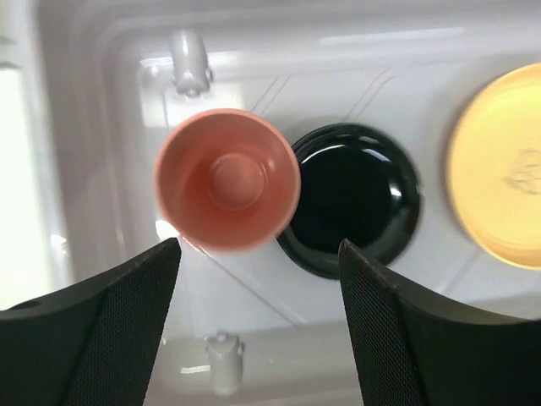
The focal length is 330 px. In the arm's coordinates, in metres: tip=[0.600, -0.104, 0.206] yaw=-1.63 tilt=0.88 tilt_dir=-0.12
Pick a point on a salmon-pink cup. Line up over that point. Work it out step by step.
Salmon-pink cup: at (228, 173)
Spot straight below the gripper: (253, 229)
Gap right in the picture ~ -0.023 m
Gap up in the picture ~ 0.046 m
Picture right, in the arm's axes = (cos(yaw), sin(yaw)) = (cos(-1.63), sin(-1.63)) = (-0.059, -0.998)
Picture up, in the arm's axes = (-sin(yaw), cos(yaw)) = (0.998, -0.059)
Move = gap right * picture right + gap up * picture up = -0.023 * (-0.059, -0.998) + 0.046 * (0.998, -0.059) = (0.047, 0.020) m
Target = tip + move = (0.600, -0.104) + (0.047, 0.020) = (0.647, -0.084) m
Length of the move = sqrt(0.047**2 + 0.020**2) = 0.051 m
Lined up to begin with (within 0.02 m)? 0.051 >= 0.02, so no
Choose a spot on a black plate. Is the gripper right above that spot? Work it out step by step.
Black plate: at (359, 182)
Spot straight below the gripper: (253, 229)
Gap right in the picture ~ 0.105 m
Gap up in the picture ~ 0.039 m
Picture right, in the arm's axes = (cos(yaw), sin(yaw)) = (cos(-1.63), sin(-1.63)) = (-0.059, -0.998)
Picture up, in the arm's axes = (-sin(yaw), cos(yaw)) = (0.998, -0.059)
Move = gap right * picture right + gap up * picture up = 0.105 * (-0.059, -0.998) + 0.039 * (0.998, -0.059) = (0.033, -0.107) m
Target = tip + move = (0.600, -0.104) + (0.033, -0.107) = (0.633, -0.211) m
Length of the move = sqrt(0.033**2 + (-0.107)**2) = 0.112 m
Lined up (within 0.02 m)? 0.112 >= 0.02, so no
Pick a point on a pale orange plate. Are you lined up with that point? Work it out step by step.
Pale orange plate: at (494, 148)
Spot straight below the gripper: (253, 229)
Gap right in the picture ~ 0.247 m
Gap up in the picture ~ 0.076 m
Picture right, in the arm's axes = (cos(yaw), sin(yaw)) = (cos(-1.63), sin(-1.63)) = (-0.059, -0.998)
Picture up, in the arm's axes = (-sin(yaw), cos(yaw)) = (0.998, -0.059)
Move = gap right * picture right + gap up * picture up = 0.247 * (-0.059, -0.998) + 0.076 * (0.998, -0.059) = (0.061, -0.251) m
Target = tip + move = (0.600, -0.104) + (0.061, -0.251) = (0.661, -0.355) m
Length of the move = sqrt(0.061**2 + (-0.251)**2) = 0.258 m
Lined up (within 0.02 m)? 0.258 >= 0.02, so no
